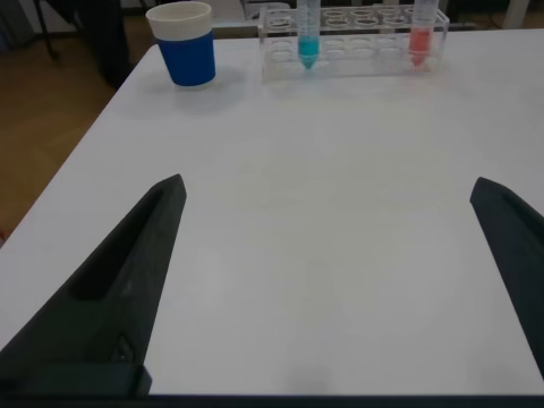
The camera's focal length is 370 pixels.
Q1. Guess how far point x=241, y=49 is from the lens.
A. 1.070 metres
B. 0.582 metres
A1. B. 0.582 metres

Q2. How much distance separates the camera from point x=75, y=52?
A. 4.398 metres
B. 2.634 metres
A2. B. 2.634 metres

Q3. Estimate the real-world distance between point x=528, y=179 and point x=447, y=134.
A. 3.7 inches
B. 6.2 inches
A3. A. 3.7 inches

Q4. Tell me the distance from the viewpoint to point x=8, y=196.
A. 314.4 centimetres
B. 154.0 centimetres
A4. B. 154.0 centimetres

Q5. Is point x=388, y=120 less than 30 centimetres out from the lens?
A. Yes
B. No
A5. B. No

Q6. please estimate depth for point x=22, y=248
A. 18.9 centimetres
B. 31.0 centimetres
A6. B. 31.0 centimetres

